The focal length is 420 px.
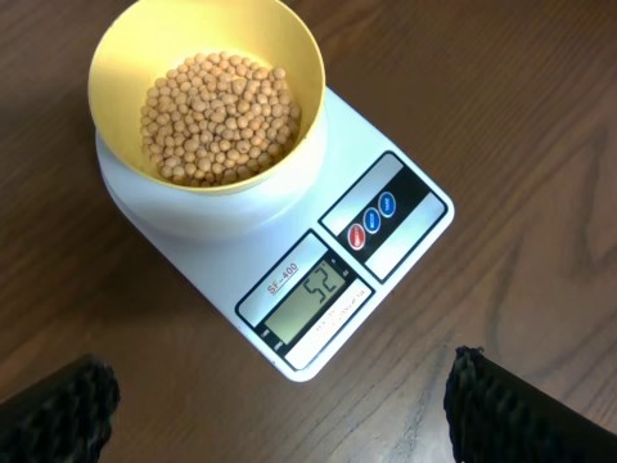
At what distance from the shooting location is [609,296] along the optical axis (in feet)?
0.933

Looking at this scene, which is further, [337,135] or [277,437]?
[337,135]

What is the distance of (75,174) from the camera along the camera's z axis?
10.95 inches

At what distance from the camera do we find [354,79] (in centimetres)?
31.0

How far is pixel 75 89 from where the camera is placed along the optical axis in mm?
293

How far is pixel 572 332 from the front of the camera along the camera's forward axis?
277 mm

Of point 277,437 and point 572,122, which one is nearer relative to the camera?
point 277,437

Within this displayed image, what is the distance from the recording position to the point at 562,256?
28.9 cm

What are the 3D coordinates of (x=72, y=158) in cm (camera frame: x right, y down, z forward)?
(-16.4, -5.1, 28.1)

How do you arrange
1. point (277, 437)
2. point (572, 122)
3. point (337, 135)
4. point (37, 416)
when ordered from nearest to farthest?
point (37, 416) → point (277, 437) → point (337, 135) → point (572, 122)

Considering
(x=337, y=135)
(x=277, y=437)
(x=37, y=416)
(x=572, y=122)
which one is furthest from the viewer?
(x=572, y=122)

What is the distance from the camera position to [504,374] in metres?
0.086

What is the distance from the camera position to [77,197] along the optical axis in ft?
0.900

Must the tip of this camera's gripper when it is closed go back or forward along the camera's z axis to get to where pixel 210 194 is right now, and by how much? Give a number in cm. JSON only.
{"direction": "forward", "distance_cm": 12.1}

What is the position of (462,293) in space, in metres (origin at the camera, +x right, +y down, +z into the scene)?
(0.099, 0.041, 0.277)

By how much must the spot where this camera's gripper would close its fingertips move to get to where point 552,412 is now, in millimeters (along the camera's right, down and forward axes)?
(47, -4, -24)

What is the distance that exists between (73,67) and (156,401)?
24.4cm

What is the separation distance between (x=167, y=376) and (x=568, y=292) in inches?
10.39

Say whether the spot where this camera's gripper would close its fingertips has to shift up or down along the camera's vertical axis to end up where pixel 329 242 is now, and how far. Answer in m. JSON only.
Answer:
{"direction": "up", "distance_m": 0.027}

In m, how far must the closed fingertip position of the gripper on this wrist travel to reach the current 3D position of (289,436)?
0.178

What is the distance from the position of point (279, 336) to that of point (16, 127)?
237mm

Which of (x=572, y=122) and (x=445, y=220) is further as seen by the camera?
(x=572, y=122)

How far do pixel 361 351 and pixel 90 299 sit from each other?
6.92 inches

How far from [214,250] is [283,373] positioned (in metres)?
0.083

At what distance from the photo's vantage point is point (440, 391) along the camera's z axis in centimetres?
26.1

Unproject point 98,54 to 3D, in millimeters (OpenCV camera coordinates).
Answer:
(-107, -90, 205)

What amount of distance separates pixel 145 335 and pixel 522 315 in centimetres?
24.1
